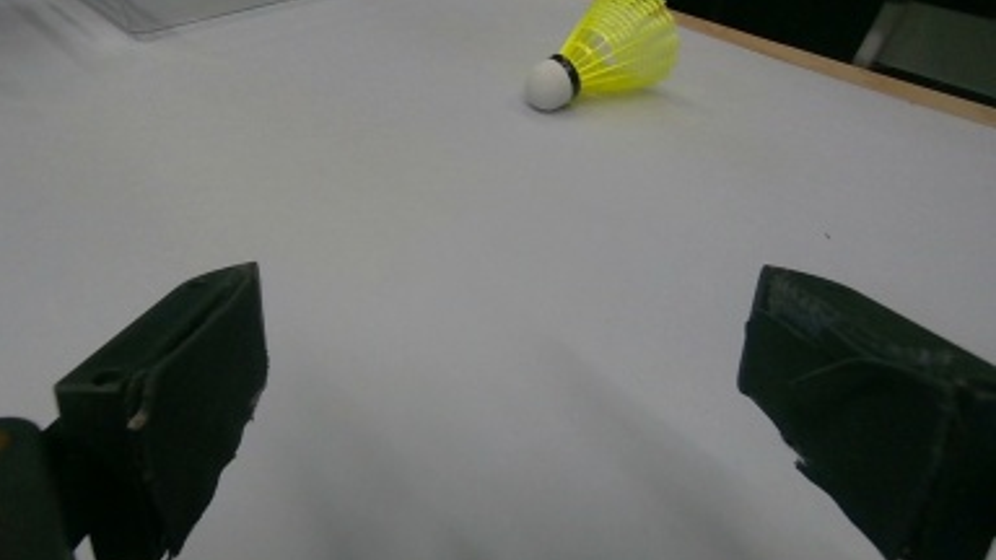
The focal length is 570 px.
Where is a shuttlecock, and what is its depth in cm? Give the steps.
Pixel: (618, 50)
Edges: (572, 31), (638, 86)
Size in the image = √((638 − 572)² + (86 − 31)²) = 86 px
Real size ≈ 4.8 cm
Depth = focal length × real size ÷ size in the image = 570 × 4.8 ÷ 86 = 31.8 cm
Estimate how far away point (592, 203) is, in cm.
25.4
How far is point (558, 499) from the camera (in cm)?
15.2
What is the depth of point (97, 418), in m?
0.059
